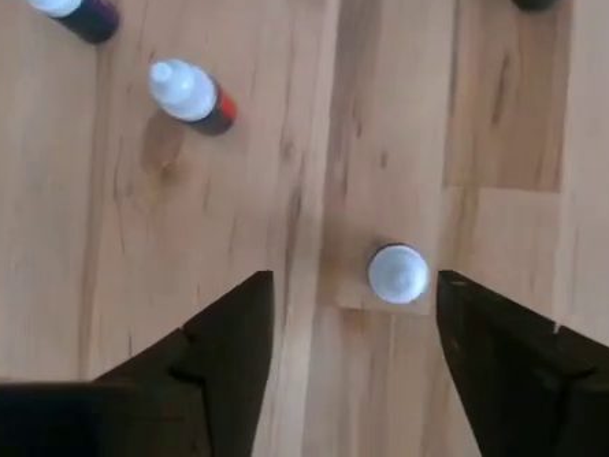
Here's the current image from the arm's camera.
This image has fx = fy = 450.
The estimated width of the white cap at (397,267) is 1.9 centimeters.
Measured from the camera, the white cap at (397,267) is 12.8 centimeters away.
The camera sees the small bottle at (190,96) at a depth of 13.8 centimeters.
